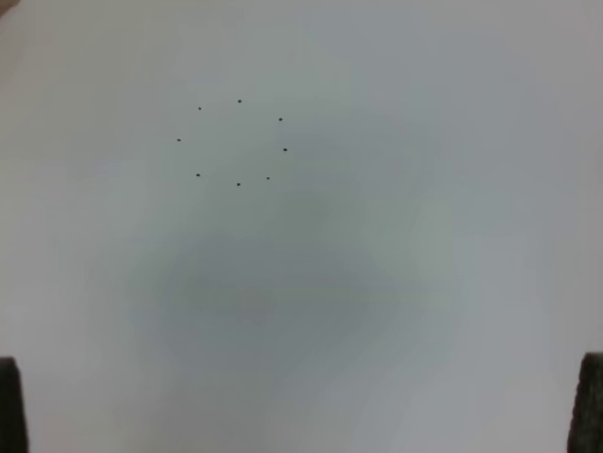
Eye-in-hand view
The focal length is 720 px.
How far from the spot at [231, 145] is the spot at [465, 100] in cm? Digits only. 18.3
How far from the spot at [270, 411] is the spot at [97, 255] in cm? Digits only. 15.1
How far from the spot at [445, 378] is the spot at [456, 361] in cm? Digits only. 1.3
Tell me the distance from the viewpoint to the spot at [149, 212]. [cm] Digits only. 47.6
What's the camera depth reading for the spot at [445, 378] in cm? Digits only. 40.6
